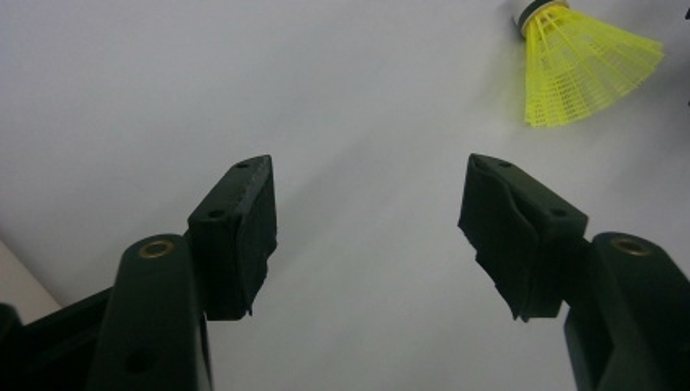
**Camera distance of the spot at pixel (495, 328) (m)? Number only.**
0.194

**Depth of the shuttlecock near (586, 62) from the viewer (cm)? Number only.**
19.3

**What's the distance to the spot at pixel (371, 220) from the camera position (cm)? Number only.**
19.6

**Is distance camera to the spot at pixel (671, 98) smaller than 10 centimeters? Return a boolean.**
False

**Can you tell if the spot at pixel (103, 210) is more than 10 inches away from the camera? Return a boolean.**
False

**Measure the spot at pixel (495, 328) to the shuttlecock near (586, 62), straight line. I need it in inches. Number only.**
6.1

